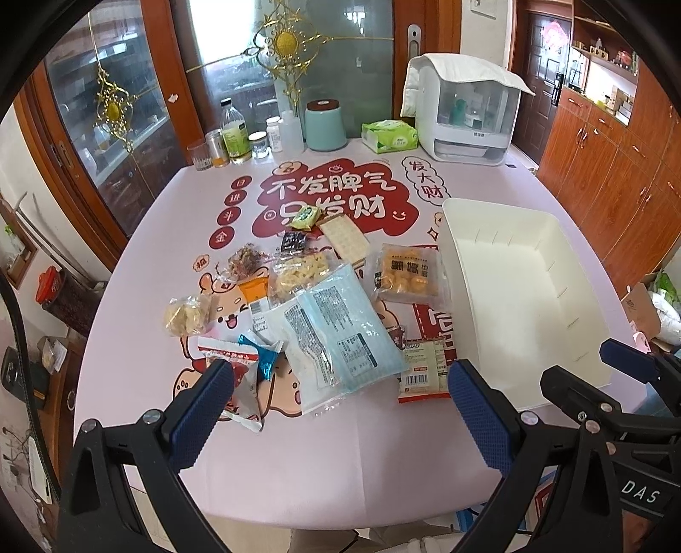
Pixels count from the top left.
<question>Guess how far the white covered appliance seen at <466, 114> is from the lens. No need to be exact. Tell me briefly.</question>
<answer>Estimated at 18 inches.</answer>
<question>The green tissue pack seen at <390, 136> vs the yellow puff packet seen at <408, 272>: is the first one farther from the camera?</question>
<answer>yes</answer>
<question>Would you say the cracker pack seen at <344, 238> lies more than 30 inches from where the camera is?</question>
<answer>no</answer>
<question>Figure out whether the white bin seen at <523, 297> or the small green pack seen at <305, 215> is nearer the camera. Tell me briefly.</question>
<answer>The white bin, I think.</answer>
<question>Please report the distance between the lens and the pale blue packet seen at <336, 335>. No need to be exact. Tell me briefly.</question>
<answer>Depth: 11 inches.</answer>
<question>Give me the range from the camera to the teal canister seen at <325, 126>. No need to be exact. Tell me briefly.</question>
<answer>Somewhere near 22 inches.</answer>
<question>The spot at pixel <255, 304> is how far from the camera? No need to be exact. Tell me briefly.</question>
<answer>I'd estimate 13 inches.</answer>
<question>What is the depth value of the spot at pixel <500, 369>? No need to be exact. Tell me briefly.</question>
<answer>Its depth is about 11 inches.</answer>
